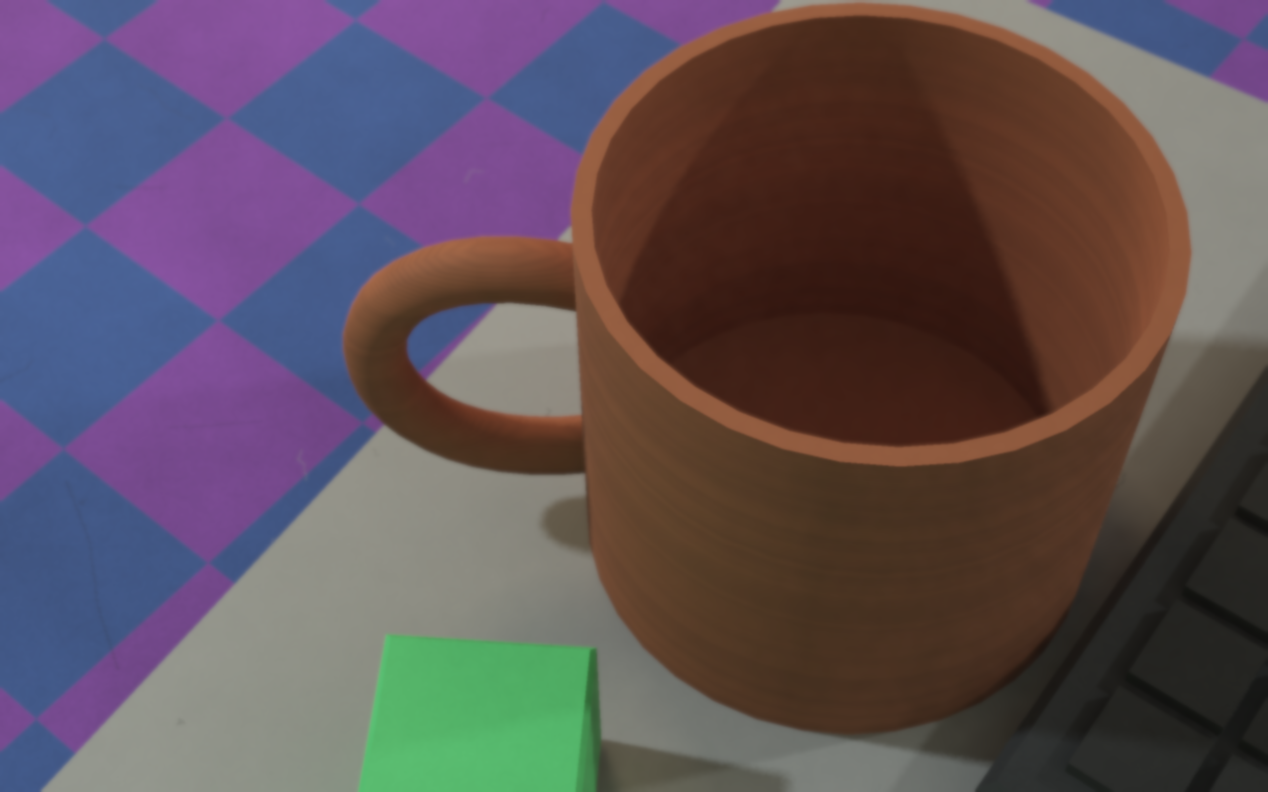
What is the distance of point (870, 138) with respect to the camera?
12.00 inches

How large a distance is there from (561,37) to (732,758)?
0.171m

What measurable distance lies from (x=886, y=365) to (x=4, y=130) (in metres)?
0.187

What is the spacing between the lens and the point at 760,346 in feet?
1.109

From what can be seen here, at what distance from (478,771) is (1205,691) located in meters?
0.112

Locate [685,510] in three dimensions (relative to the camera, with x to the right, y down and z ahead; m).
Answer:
(0.007, 0.016, 0.261)

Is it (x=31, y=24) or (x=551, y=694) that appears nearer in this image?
(x=551, y=694)

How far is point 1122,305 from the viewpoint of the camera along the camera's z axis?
282 millimetres

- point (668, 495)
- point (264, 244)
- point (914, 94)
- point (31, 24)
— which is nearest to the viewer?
point (668, 495)

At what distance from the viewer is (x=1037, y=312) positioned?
31.3cm

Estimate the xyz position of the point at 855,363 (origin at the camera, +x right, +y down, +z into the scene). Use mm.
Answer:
(40, -6, 335)

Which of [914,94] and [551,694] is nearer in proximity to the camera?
[551,694]

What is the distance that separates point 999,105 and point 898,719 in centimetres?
9.8

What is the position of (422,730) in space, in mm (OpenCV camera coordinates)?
(-30, 48, 263)

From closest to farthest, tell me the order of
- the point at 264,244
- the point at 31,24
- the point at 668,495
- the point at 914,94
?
the point at 668,495, the point at 914,94, the point at 264,244, the point at 31,24

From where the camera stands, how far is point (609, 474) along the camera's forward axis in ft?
0.910

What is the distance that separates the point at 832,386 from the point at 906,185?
0.135ft

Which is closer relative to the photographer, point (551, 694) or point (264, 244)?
point (551, 694)

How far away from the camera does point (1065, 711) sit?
0.283m

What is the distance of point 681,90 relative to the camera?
0.282 m

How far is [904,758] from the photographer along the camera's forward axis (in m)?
0.294

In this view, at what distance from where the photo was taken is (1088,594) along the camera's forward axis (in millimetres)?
311

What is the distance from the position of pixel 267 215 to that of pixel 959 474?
6.98 inches
